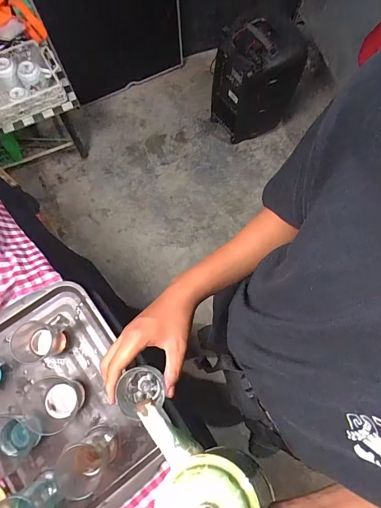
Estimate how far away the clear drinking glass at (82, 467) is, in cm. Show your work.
Edges: (106, 425), (65, 499)
True span ≈ 15.3 cm
Span in pixels = √((106 − 65)² + (499 − 425)²) = 85 px
Focal length ≈ 330 px
Distance = focal length × true span ÷ span in pixels = 330 × 15.3 ÷ 85 = 59.4 cm
